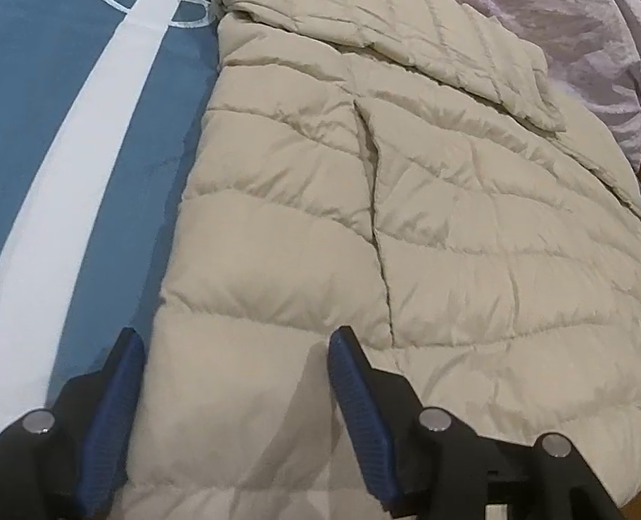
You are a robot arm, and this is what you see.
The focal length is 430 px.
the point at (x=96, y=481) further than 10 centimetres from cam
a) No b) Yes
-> a
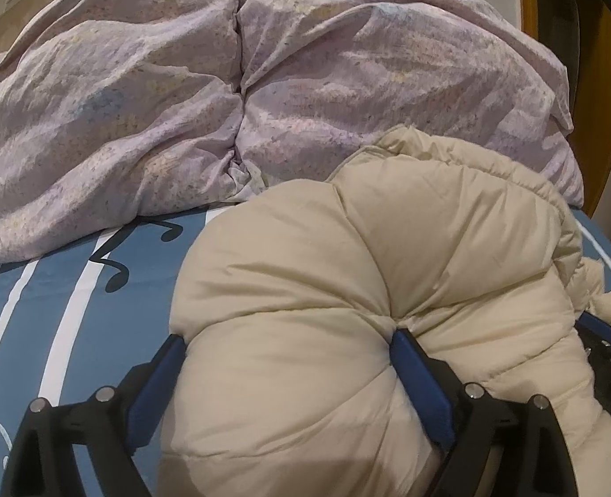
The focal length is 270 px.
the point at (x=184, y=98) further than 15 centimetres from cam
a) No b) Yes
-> b
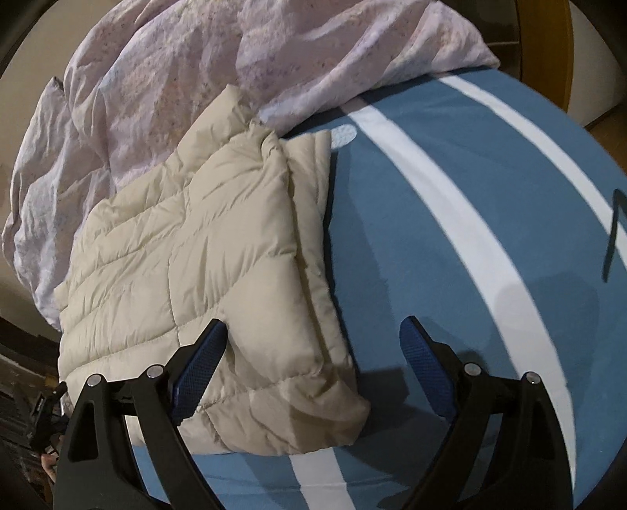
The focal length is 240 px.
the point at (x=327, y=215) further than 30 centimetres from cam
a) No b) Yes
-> a
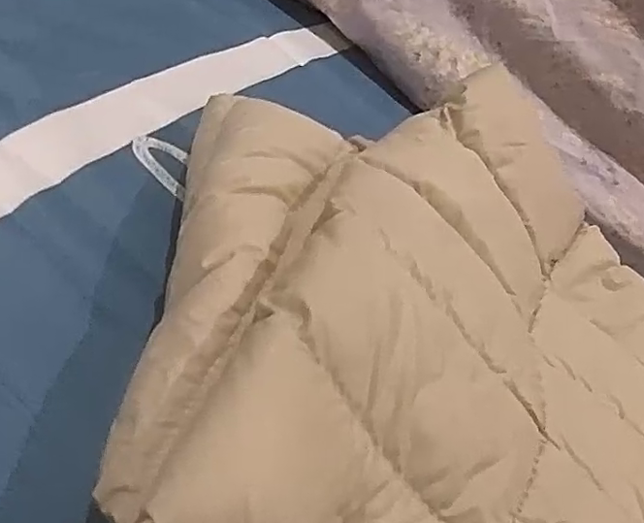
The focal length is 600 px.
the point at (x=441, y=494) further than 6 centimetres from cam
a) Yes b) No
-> a
